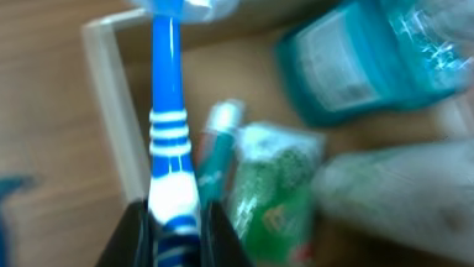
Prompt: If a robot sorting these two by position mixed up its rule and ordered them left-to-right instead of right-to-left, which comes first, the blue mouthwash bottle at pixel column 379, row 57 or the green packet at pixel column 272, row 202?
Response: the green packet

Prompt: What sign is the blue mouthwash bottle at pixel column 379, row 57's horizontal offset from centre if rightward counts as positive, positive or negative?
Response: positive

